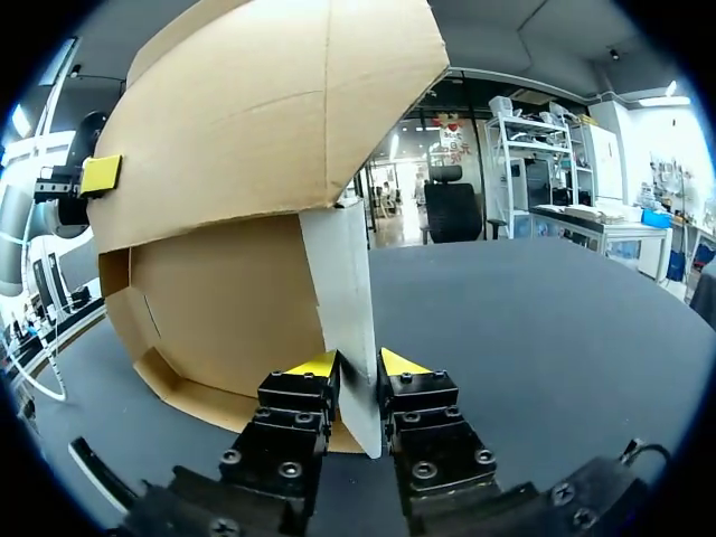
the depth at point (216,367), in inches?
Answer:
5.7
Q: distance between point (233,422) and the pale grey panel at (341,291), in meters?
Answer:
0.145
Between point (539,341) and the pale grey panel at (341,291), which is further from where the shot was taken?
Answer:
point (539,341)
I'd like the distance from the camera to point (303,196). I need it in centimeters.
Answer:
6.3
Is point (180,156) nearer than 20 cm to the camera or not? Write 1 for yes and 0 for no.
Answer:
1
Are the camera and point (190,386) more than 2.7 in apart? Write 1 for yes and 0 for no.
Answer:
1
